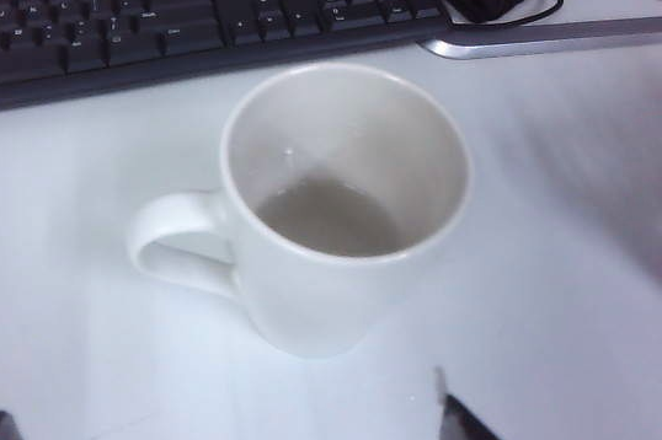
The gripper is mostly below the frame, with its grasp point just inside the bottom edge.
left or right of the jaws: the white cup at 345,210
Tell me briefly. My answer: right.
Gripper vs the keyboard at 122,1 in the camera picture: move up or move down to point straight at it? Tell me briefly. Up, toward the keyboard at 122,1.
Left of the end effector or right of it, where's the keyboard at 122,1? Answer in a sentence. It's left for the keyboard at 122,1.
